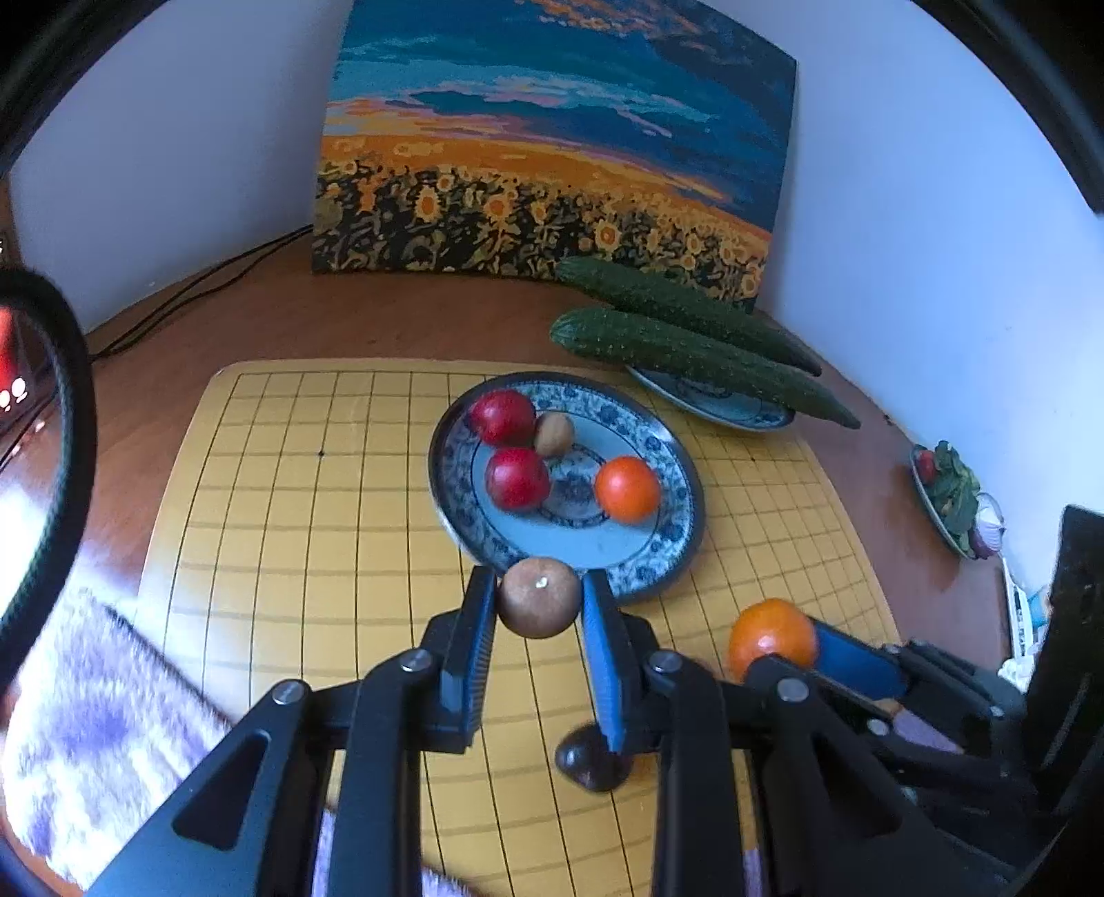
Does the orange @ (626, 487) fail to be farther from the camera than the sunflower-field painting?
Yes.

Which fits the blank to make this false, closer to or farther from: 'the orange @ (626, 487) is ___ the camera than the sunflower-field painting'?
Farther from.

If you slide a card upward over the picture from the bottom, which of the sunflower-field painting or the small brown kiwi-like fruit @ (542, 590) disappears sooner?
The small brown kiwi-like fruit.

